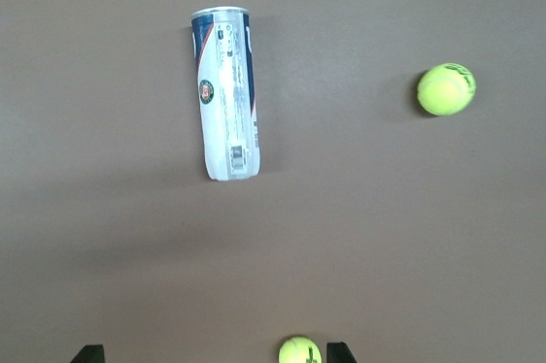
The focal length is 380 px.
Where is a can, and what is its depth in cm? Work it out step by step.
Location: (222, 46)
Opposite edges: (219, 7), (234, 179)
Size in the image = √((234 - 219)² + (179 - 7)²) = 173 px
Physical size ≈ 20.8 cm
Depth = focal length · physical size / size in the image = 380 · 20.8 / 173 = 45.7 cm
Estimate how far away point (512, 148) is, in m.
0.55
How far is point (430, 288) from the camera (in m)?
0.61
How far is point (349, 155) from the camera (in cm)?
55.7
